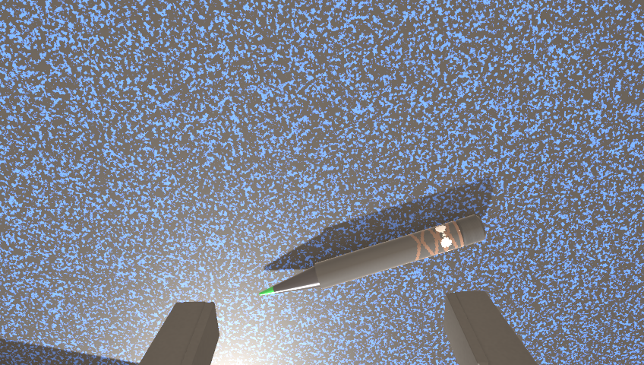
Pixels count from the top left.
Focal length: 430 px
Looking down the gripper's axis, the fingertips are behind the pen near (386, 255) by 0.045 m.
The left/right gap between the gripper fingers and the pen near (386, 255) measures 0.022 m to the right.
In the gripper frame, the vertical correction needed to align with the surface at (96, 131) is 0.037 m up.
